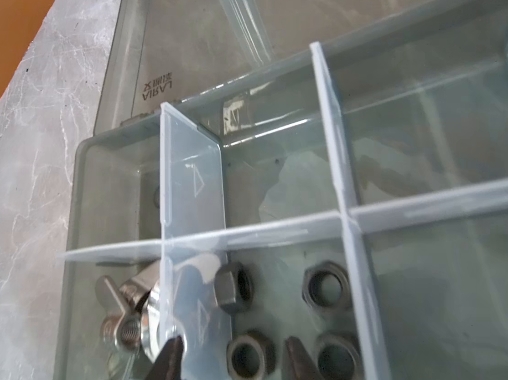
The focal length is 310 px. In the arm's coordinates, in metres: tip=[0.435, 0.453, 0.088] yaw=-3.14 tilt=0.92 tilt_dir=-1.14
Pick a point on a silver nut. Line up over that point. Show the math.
Silver nut: at (249, 349)
Going straight down, the gripper lands at: (292, 331)
Gap right in the image ≈ -0.021 m
Gap up in the image ≈ -0.009 m
Image right, in the arm's axes = (cos(yaw), sin(yaw)) = (cos(-3.14), sin(-3.14)) = (-1.000, -0.002)
Image up, in the arm's axes = (-sin(yaw), cos(yaw)) = (0.002, -1.000)
Move = gap right × image right + gap up × image up = -0.021 × (-1.000, -0.002) + (-0.009) × (0.002, -1.000) = (0.021, 0.009) m
Goal = tip + move = (0.435, 0.453) + (0.021, 0.009) = (0.456, 0.462) m
Length of the move = √(0.021² + 0.009²) = 0.023 m
Lined up before the move (within 0.02 m)? 0.023 ≥ 0.02, so no
